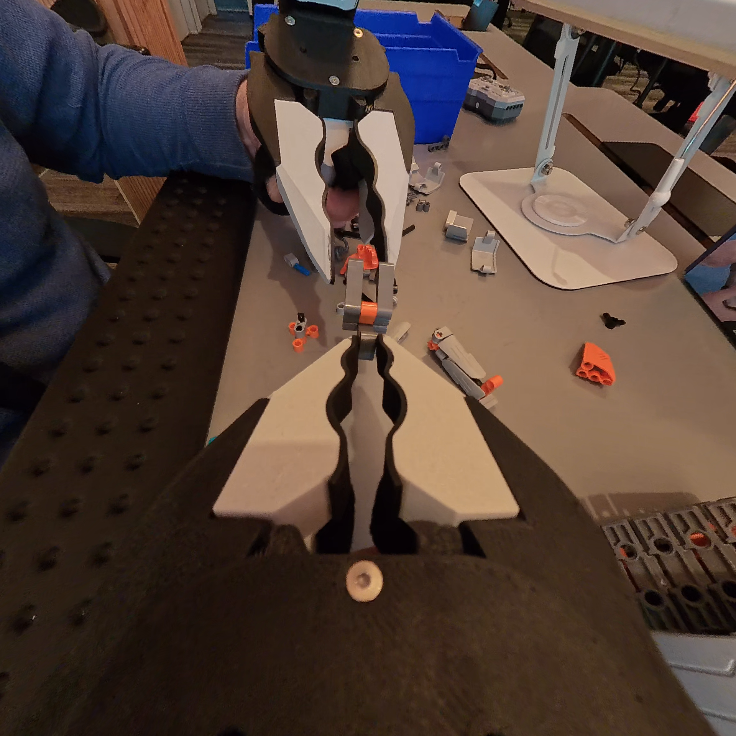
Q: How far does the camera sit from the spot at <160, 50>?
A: The depth is 0.536 m.
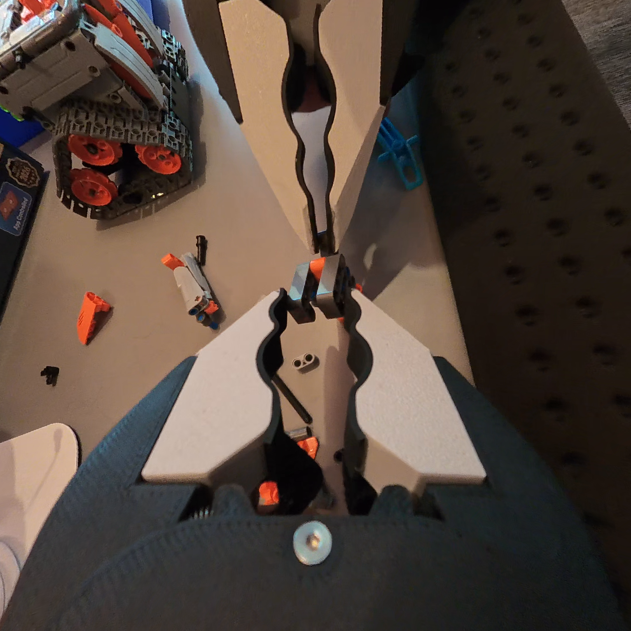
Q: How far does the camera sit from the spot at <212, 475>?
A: The depth is 0.062 m.
